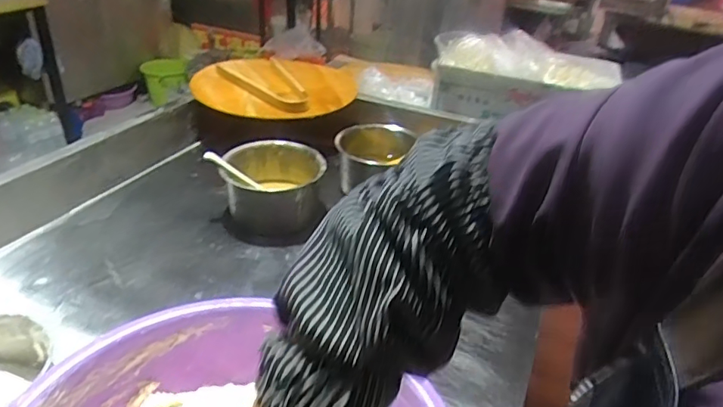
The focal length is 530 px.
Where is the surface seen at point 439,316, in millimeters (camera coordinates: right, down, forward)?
(45, 65, 305)

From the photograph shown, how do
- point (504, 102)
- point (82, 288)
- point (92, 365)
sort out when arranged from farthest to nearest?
point (504, 102)
point (82, 288)
point (92, 365)

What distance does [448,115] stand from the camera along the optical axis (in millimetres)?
1131

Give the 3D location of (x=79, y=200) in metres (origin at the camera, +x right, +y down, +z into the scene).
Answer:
(-0.468, -0.004, 0.876)

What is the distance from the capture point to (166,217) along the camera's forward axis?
3.004 ft

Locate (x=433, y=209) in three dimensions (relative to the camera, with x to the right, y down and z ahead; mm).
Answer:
(42, 4, 306)

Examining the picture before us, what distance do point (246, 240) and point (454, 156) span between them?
0.62 m

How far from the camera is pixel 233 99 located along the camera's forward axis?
1088 millimetres

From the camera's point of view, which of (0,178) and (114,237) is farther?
(114,237)

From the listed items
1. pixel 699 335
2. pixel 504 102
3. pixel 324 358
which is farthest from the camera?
pixel 504 102

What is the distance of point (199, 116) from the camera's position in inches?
42.47

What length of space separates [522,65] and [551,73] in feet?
0.23

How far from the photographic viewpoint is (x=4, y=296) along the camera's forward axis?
0.70 metres

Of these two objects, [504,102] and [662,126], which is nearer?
[662,126]

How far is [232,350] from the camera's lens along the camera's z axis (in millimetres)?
558

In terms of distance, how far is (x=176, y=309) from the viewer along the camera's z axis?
21.03 inches

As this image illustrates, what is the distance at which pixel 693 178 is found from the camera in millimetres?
217

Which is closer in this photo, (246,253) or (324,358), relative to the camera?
(324,358)

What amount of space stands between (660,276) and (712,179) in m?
0.05

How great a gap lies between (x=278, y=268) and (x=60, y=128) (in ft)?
7.32

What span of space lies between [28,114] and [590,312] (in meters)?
2.71

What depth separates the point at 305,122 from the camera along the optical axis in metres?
1.10

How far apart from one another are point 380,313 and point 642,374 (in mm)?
128
